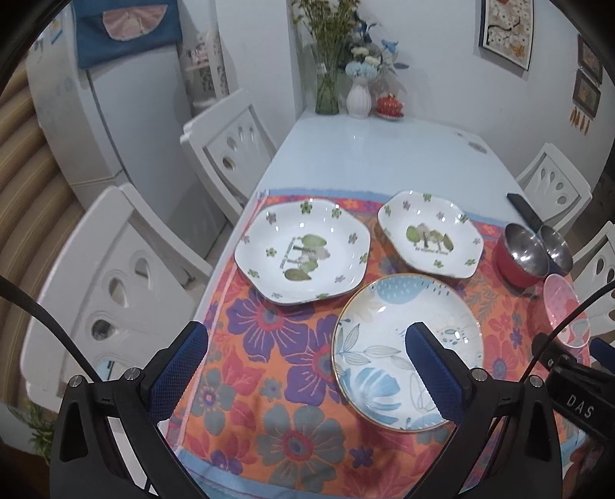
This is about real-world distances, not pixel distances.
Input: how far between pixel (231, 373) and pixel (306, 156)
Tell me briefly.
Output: I'd say 50.9 centimeters.
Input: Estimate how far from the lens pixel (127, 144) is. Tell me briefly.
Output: I'd say 60.0 centimeters.
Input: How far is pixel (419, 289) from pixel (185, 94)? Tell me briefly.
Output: Roughly 117.0 centimeters in a straight line.
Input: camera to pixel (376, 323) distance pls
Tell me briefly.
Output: I'd say 27.8 centimeters.
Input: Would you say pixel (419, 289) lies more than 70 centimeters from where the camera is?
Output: No
